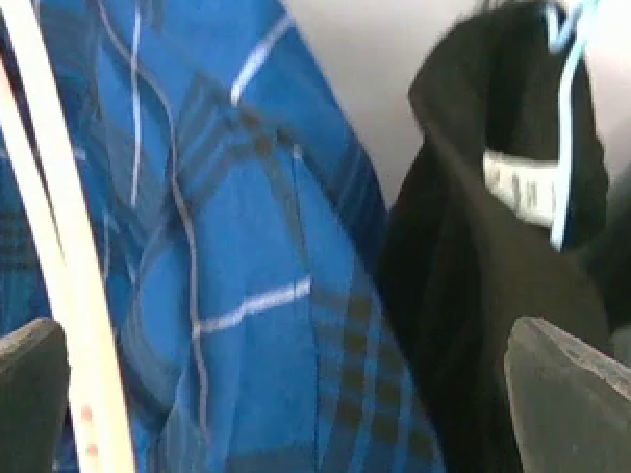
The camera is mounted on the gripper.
black shirt in frame - YES
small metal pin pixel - not found
which farther the spot at pixel x=42, y=342 or the spot at pixel x=257, y=13 - the spot at pixel x=257, y=13
the blue plaid shirt located at x=225, y=371 depth (from camera) - 0.238 m
